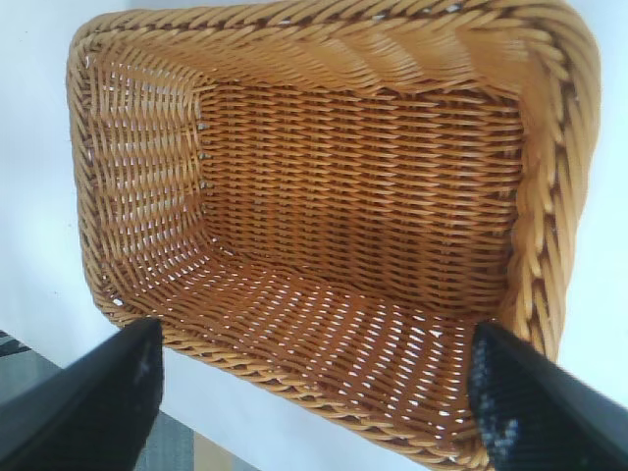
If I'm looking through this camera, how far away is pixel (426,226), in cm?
26.7 centimeters

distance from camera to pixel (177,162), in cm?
33.1 centimeters

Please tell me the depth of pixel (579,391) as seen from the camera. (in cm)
8.9 centimeters

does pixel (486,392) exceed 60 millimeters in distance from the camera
yes

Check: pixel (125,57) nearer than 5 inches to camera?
no

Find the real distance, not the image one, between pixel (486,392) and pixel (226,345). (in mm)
187 millimeters

